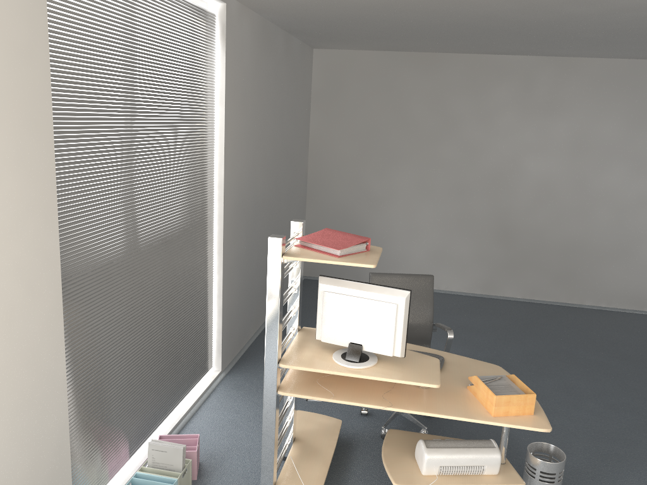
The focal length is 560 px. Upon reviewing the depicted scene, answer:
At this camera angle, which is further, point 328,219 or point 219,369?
point 328,219

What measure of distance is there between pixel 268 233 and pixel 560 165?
144 inches

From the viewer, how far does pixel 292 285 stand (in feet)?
10.7

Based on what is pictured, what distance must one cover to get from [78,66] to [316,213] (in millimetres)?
5019

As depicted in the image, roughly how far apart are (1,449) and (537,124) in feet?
20.8

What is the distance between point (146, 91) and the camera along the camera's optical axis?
3.18 m

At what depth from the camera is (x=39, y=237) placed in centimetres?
230

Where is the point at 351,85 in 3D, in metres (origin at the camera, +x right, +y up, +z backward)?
(0.35, 1.97, -7.03)

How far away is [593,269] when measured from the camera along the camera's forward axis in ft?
22.8

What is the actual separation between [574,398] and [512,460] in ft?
4.05

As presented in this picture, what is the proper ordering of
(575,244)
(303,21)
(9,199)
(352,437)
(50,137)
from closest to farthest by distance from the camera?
(9,199) < (50,137) < (352,437) < (303,21) < (575,244)

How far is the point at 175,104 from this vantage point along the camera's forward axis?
3559 millimetres

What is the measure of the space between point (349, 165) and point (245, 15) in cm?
304

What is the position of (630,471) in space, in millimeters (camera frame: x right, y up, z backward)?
(2018, -1504, -3679)

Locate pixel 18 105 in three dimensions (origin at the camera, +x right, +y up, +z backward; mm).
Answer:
(-1151, 519, -2115)

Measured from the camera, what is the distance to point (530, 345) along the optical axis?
5.73m

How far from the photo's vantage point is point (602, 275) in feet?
22.8

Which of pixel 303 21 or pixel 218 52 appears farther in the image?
pixel 303 21

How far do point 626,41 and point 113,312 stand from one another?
5.04 m

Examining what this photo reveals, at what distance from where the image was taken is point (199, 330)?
169 inches

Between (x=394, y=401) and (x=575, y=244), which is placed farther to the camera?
(x=575, y=244)

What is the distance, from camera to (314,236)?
10.1 ft

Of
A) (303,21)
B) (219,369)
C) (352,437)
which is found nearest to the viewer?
(352,437)
